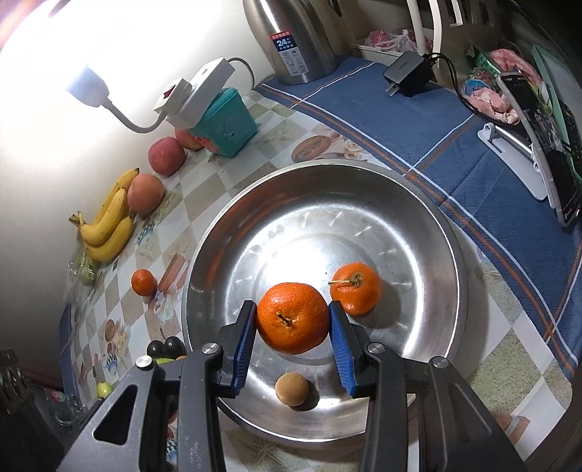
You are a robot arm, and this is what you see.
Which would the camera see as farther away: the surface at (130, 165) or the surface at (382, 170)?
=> the surface at (130, 165)
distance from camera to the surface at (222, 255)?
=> 21.9 cm
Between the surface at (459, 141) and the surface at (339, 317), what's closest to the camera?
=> the surface at (339, 317)
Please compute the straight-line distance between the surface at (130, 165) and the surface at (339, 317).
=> 51.3 cm
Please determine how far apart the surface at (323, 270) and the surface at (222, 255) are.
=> 10.3 cm
